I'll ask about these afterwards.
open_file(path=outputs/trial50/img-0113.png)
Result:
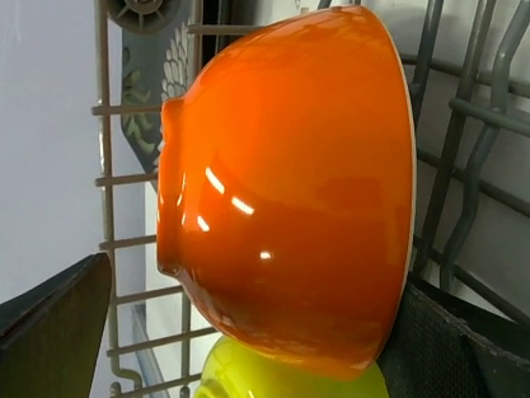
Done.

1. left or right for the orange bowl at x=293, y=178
right
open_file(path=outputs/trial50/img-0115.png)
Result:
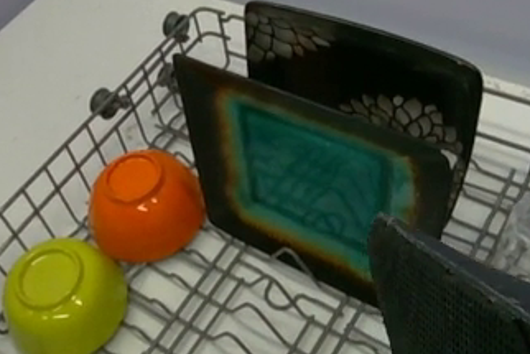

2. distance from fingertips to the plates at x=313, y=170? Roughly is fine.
~0.33m
